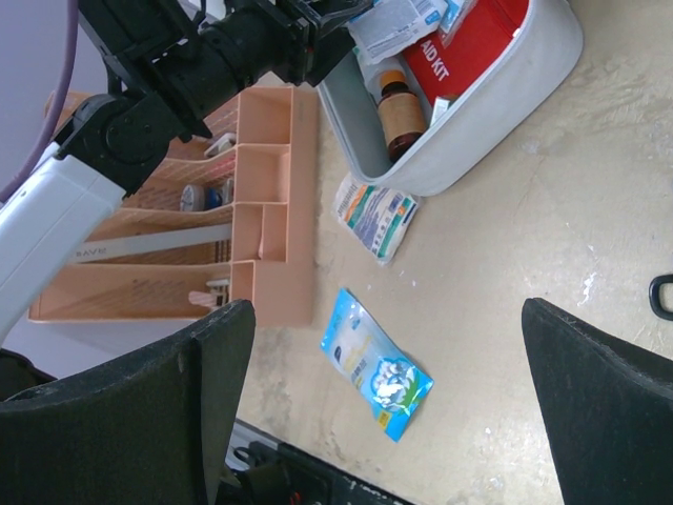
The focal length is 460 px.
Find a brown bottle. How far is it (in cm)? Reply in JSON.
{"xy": [401, 113], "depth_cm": 45.9}
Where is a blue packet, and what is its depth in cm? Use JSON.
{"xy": [391, 383], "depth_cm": 49.0}
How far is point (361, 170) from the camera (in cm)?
44.8
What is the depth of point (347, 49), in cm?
47.2
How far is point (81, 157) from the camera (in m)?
0.335
